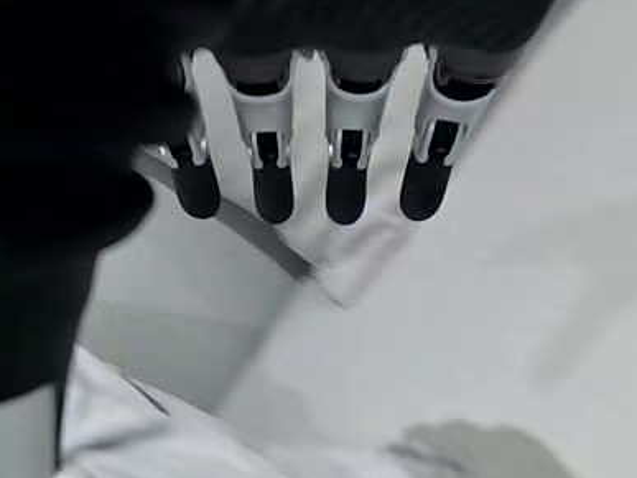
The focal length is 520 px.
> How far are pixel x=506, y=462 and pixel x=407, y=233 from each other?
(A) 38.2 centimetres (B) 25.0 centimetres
(B)
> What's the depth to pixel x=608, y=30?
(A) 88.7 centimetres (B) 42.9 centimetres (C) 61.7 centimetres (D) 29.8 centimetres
(B)
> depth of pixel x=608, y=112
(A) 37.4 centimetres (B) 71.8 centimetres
(A)
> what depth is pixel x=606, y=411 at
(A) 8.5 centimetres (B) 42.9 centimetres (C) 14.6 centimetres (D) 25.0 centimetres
(D)
